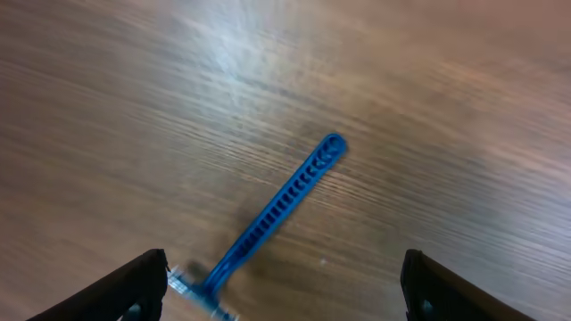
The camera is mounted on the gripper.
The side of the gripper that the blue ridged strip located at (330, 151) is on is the right.
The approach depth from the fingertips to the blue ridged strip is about 5.5 cm.
